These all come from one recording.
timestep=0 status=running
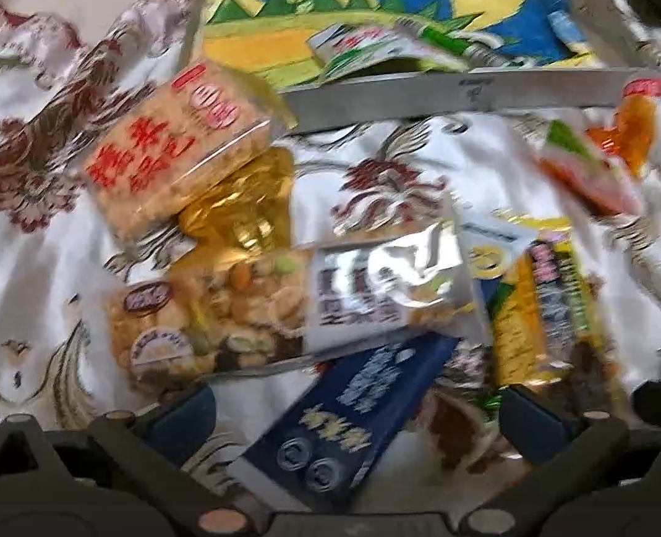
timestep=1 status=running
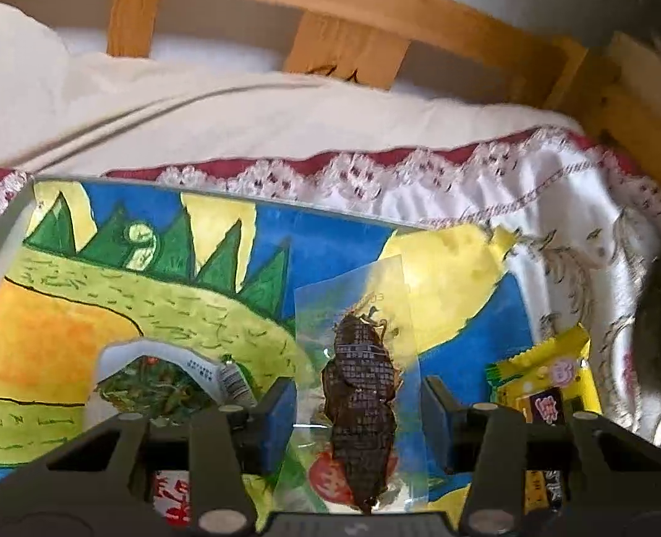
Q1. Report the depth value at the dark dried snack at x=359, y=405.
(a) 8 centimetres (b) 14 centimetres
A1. (b) 14 centimetres

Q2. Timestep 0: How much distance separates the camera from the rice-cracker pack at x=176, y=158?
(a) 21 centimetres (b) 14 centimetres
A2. (a) 21 centimetres

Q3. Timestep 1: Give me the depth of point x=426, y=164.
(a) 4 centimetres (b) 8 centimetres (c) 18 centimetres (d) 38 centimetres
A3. (d) 38 centimetres

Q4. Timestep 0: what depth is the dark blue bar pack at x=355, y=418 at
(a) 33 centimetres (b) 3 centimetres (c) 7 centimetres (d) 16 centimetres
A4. (d) 16 centimetres

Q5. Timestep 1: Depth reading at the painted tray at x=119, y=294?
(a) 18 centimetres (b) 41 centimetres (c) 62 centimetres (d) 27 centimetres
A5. (d) 27 centimetres

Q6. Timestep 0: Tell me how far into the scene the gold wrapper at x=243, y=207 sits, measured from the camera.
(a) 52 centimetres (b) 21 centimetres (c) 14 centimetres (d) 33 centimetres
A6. (b) 21 centimetres

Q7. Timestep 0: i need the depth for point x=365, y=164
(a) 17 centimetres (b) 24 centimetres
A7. (b) 24 centimetres

